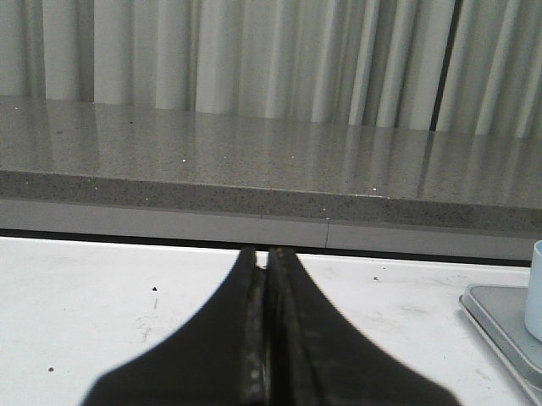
Of the two, the surface at x=85, y=24 and the surface at x=24, y=305, which is closest to the camera? Tell me briefly. The surface at x=24, y=305 is closer.
Of the two, the surface at x=367, y=320 and the surface at x=521, y=96, which is closest to the camera? Tell me briefly. The surface at x=367, y=320 is closer.
Depth reading at the surface at x=95, y=77? Answer in centimeters. Tell me briefly. The surface at x=95, y=77 sits about 112.8 cm away.
Estimate how far from the lens the surface at x=351, y=121 is. Answer in centimeters. Tell me briefly. Estimated at 118.4 cm.
Work out how far the surface at x=95, y=77 is from the surface at x=347, y=55. Answer in centimeters. Tell me briefly. roughly 68.9 cm
